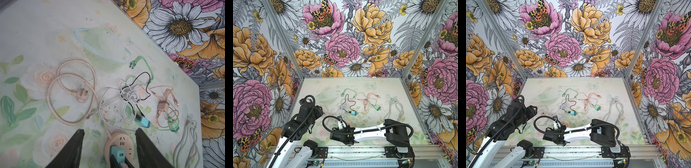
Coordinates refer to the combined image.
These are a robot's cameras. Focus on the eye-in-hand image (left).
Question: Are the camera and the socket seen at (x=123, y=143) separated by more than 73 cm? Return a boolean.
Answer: false

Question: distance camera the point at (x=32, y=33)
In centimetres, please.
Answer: 27.2 cm

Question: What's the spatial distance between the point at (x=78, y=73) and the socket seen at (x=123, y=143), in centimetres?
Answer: 26.7 cm

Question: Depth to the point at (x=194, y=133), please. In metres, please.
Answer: 0.587 m

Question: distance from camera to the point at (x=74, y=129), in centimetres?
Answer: 28.2 cm

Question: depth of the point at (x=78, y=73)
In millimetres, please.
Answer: 317 mm

